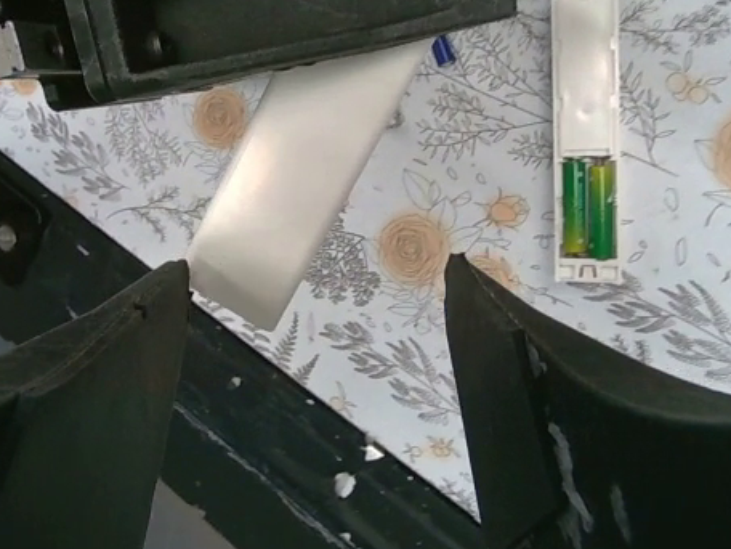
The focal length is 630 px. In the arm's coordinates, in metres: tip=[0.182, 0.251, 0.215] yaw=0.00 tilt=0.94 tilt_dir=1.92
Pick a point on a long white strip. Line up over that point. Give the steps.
Long white strip: pixel (319, 122)
Where the gripper would land: (316, 275)
Offset right in the picture ≈ 0.005 m
Offset up in the picture ≈ 0.035 m
Picture right, in the arm's axes = (cos(yaw), sin(yaw)) = (cos(0.00), sin(0.00)) = (1.000, 0.000)
Picture up, in the arm's axes = (-sin(yaw), cos(yaw)) = (0.000, 1.000)
Move = offset right · picture right + offset up · picture up = 0.005 · (1.000, 0.000) + 0.035 · (0.000, 1.000) = (0.005, 0.035) m
Target = tip + move = (0.182, 0.251) + (0.005, 0.035) = (0.187, 0.286) m
Length of the move = √(0.005² + 0.035²) = 0.035 m
Lined up before the move (within 0.02 m)? 0.035 ≥ 0.02, so no
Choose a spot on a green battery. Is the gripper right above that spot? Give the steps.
Green battery: pixel (601, 172)
Where the gripper would land: (316, 275)
Offset right in the picture ≈ 0.057 m
Offset up in the picture ≈ 0.028 m
Picture right, in the arm's axes = (cos(yaw), sin(yaw)) = (cos(0.00), sin(0.00)) = (1.000, 0.000)
Picture up, in the arm's axes = (-sin(yaw), cos(yaw)) = (0.000, 1.000)
Move = offset right · picture right + offset up · picture up = 0.057 · (1.000, 0.000) + 0.028 · (0.000, 1.000) = (0.057, 0.028) m
Target = tip + move = (0.182, 0.251) + (0.057, 0.028) = (0.239, 0.279) m
Length of the move = √(0.057² + 0.028²) = 0.064 m
Lined up (within 0.02 m)? 0.064 ≥ 0.02, so no
